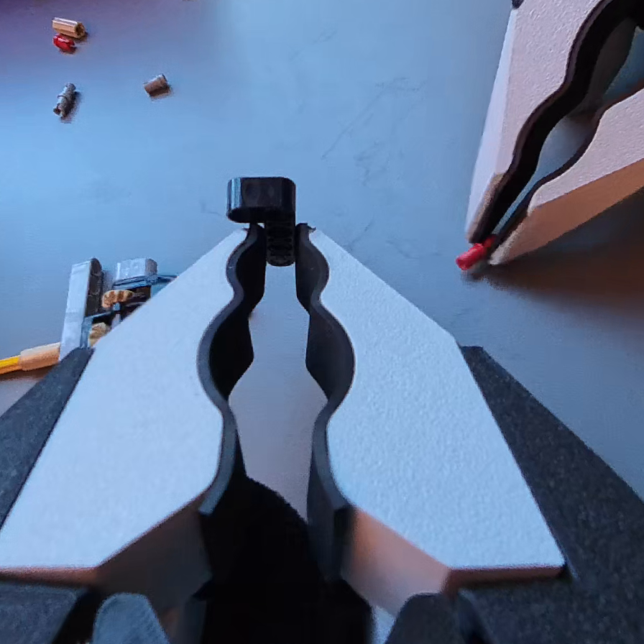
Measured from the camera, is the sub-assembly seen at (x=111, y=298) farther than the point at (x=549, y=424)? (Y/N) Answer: Y
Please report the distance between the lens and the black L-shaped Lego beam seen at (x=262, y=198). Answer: 12.3 cm or so.
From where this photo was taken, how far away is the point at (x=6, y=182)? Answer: The depth is 23.7 cm.
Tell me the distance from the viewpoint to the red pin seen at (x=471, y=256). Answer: The depth is 17.6 cm.
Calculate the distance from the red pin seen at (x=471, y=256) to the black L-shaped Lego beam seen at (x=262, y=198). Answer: Best guess: 7.8 cm.
